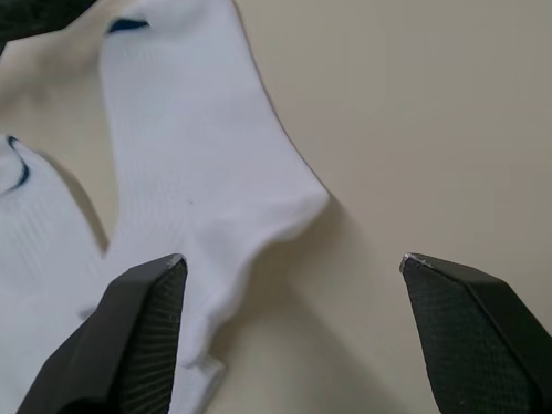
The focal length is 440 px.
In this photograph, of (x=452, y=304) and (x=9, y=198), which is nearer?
(x=452, y=304)

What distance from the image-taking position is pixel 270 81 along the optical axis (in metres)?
0.193

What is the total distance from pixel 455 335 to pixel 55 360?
2.62 inches

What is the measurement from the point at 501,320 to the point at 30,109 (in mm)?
278

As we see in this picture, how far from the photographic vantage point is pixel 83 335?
64mm

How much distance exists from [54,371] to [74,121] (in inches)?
8.18

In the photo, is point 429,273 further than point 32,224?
No

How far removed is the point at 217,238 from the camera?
6.39 inches

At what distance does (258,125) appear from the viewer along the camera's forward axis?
184mm

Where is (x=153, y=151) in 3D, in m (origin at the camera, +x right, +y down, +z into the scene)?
(-0.058, -0.026, 0.202)

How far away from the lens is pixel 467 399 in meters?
0.073

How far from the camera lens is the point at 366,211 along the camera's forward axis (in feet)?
0.477

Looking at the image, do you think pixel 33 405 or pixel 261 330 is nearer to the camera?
pixel 33 405

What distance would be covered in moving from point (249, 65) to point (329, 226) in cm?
9.6

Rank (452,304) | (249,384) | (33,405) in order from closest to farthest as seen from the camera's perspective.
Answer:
(33,405), (452,304), (249,384)

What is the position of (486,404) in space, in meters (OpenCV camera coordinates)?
(0.033, 0.031, 0.067)

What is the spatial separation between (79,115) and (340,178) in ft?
0.533

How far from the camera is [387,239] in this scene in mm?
139

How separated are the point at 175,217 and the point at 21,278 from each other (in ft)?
0.286

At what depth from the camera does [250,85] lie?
0.197m

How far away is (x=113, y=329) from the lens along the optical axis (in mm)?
64

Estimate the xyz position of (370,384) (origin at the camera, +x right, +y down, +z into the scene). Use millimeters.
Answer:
(26, 50, 120)

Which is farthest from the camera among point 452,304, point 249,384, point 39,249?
point 39,249
